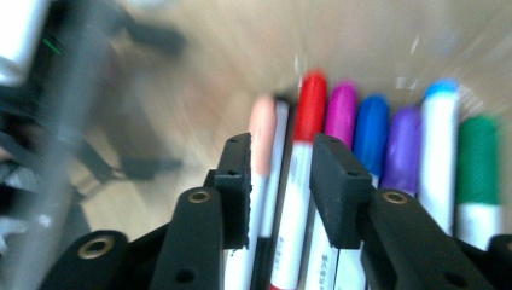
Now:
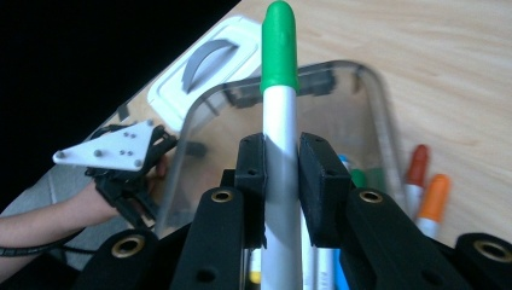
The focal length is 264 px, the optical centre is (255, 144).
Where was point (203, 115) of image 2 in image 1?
out of view
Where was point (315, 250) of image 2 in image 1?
hidden
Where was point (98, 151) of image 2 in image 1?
moved
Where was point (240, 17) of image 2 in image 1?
out of view
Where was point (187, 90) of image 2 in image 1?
out of view
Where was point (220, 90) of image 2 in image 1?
out of view
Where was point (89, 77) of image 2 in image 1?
out of view
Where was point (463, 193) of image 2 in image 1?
out of view
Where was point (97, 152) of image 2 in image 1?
moved
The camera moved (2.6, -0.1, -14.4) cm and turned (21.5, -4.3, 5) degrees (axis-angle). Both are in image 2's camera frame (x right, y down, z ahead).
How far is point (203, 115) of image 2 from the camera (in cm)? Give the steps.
In image 1: out of view, so can't triangulate
Depth by eye ≈ 24.3 cm
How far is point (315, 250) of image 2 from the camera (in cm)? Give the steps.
In image 1: hidden, so can't triangulate
Depth by eye ≈ 24.4 cm
